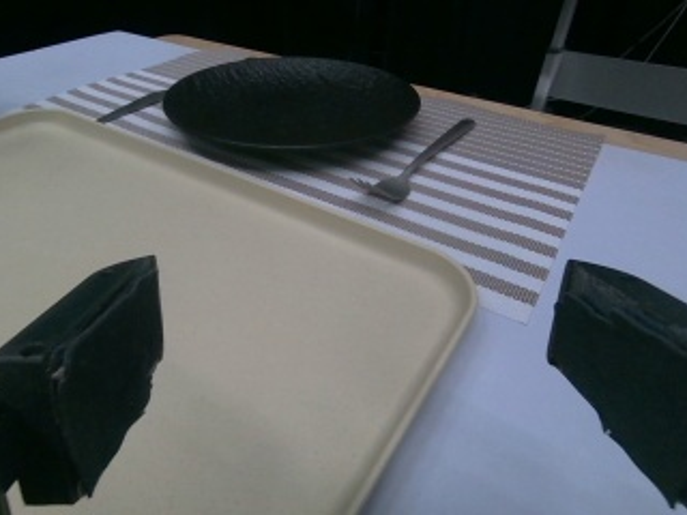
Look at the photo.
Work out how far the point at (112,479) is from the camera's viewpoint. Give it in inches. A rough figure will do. Roughly 6 inches.
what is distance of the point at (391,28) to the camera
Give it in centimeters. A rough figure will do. Maybe 159 centimeters.
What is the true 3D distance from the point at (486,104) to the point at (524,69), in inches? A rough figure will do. Best guess: 58 inches.
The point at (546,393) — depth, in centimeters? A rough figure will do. Depth: 19 centimeters.
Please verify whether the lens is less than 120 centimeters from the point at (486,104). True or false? true
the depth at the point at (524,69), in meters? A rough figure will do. I'd estimate 1.75 meters.
